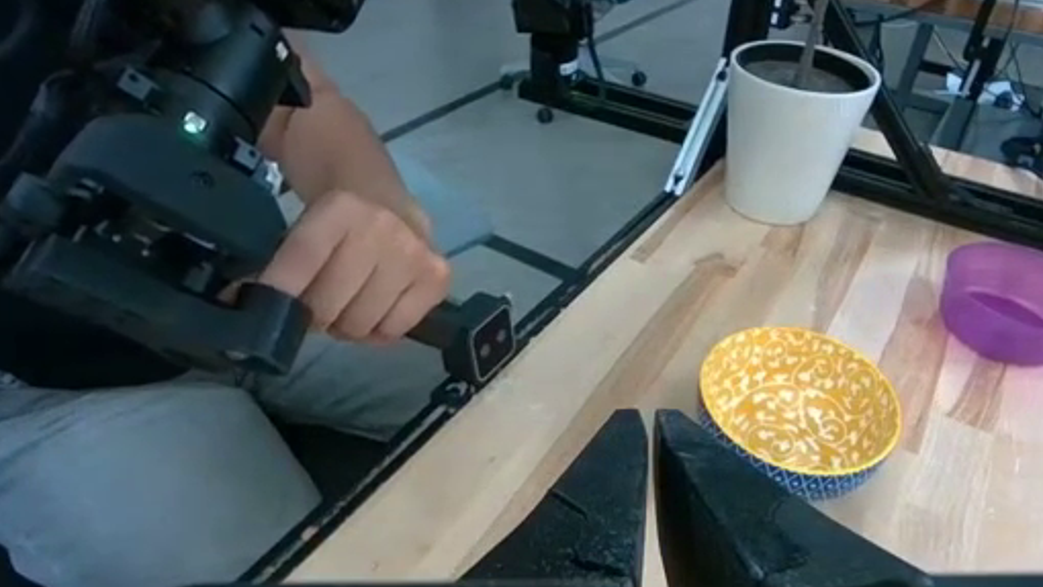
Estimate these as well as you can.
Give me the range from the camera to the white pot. 575 mm
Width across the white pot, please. 111 mm
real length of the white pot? 159 mm
